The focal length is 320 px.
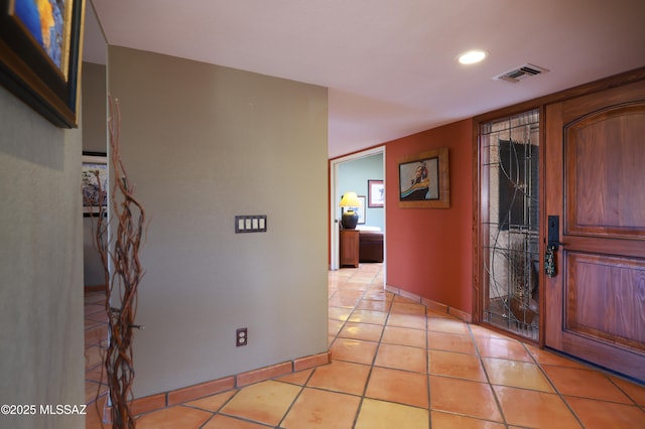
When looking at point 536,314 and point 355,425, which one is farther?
point 536,314

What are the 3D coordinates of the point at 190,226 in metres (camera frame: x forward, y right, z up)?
(2.07, -0.84, -0.07)

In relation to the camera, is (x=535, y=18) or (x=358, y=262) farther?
(x=358, y=262)

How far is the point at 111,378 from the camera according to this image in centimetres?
122

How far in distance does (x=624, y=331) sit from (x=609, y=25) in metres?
2.04

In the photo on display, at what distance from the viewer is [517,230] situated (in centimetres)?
307

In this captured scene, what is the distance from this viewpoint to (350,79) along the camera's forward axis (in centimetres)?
237

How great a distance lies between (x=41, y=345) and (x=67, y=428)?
374 mm

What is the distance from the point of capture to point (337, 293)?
457 cm

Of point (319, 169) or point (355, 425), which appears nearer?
point (355, 425)

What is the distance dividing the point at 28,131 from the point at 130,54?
5.01ft

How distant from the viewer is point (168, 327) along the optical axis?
6.59 feet

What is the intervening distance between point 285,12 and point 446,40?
920mm

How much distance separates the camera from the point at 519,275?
3068 mm

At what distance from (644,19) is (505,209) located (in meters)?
1.82

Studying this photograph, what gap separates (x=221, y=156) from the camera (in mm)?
2154

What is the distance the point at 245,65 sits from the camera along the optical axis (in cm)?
215

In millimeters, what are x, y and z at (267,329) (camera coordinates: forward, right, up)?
(2328, -396, -832)

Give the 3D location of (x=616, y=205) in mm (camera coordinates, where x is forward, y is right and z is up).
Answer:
(2316, 2108, 61)

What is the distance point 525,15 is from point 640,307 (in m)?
2.12

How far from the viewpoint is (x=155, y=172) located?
6.44 feet

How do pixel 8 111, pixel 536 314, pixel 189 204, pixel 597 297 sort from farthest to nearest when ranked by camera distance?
pixel 536 314 > pixel 597 297 > pixel 189 204 > pixel 8 111

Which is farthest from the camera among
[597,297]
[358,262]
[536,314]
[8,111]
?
[358,262]
